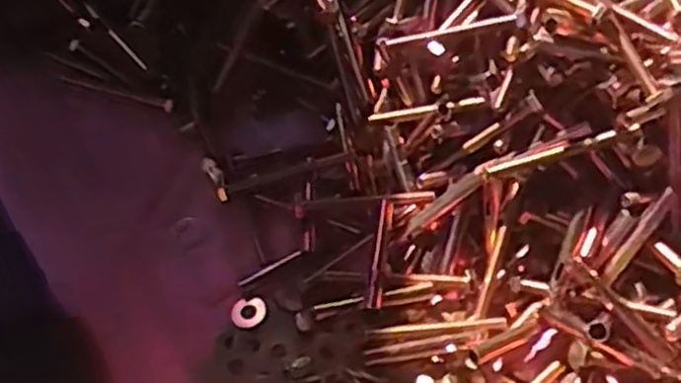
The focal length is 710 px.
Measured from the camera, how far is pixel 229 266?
0.508m

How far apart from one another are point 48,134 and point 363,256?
28.2 cm

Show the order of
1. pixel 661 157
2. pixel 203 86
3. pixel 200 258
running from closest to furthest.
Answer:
pixel 661 157 → pixel 200 258 → pixel 203 86

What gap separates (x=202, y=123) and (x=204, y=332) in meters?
0.170

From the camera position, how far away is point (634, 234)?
471 mm

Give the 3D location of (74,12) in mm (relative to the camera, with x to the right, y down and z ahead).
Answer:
(-222, -150, 596)

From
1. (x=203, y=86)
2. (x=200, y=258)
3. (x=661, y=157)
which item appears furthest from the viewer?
(x=203, y=86)

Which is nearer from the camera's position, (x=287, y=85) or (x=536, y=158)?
(x=536, y=158)

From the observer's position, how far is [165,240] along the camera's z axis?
526 millimetres

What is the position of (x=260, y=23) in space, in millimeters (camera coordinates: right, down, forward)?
(-63, -132, 561)

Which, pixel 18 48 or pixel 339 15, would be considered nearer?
pixel 339 15

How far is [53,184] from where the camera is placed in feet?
1.828

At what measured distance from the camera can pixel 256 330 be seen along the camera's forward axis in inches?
18.92

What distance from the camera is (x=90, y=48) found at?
0.599 meters

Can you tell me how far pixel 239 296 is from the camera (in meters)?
0.494

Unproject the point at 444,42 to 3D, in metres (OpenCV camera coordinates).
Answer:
(0.074, -0.106, 0.508)

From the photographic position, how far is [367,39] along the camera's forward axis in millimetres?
560

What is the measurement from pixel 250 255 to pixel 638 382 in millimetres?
276

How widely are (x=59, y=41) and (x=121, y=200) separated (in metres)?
0.162

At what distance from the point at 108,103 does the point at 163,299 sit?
17.3 cm

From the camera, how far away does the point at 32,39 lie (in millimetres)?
602

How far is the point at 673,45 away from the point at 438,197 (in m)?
0.185

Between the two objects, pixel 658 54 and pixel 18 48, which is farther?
pixel 18 48
